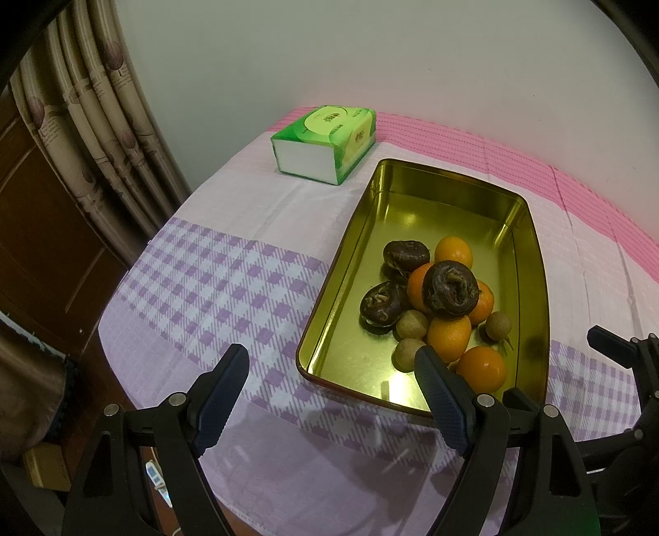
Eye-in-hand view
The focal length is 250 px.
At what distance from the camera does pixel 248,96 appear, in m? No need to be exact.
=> Approximately 0.51 metres.
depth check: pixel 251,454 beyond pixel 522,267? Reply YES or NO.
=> NO.
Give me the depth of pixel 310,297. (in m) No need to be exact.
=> Approximately 0.22 metres.
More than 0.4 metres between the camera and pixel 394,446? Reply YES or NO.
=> NO.
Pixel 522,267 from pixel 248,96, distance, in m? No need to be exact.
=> Approximately 0.69 metres.
